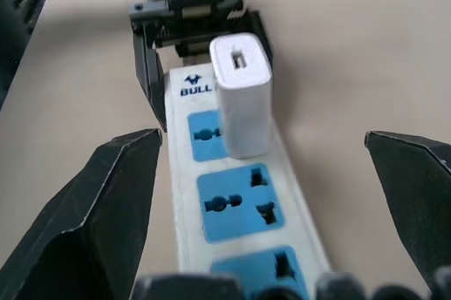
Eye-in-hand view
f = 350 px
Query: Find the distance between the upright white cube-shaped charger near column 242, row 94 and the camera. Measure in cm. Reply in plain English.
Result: From where the picture was taken, the upright white cube-shaped charger near column 242, row 94 is about 15.5 centimeters away.
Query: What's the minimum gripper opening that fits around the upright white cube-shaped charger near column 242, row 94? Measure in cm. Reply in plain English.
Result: For the upright white cube-shaped charger near column 242, row 94, the width is 2.5 centimeters.
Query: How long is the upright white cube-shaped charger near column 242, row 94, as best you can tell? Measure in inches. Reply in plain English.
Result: Judging from the image, the upright white cube-shaped charger near column 242, row 94 is about 2.5 inches long.
